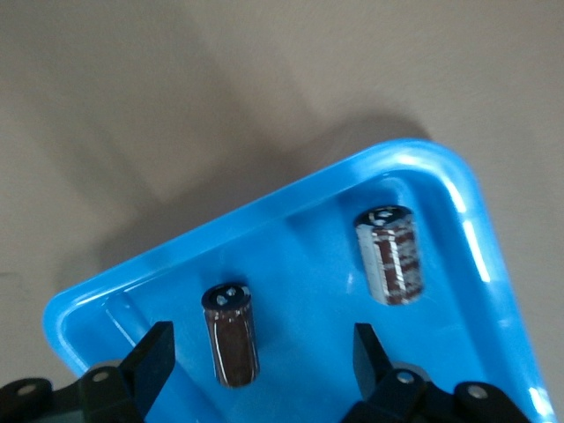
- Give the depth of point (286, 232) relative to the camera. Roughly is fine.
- 19 cm
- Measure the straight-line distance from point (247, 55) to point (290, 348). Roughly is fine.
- 18 cm
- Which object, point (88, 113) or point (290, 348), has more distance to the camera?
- point (290, 348)
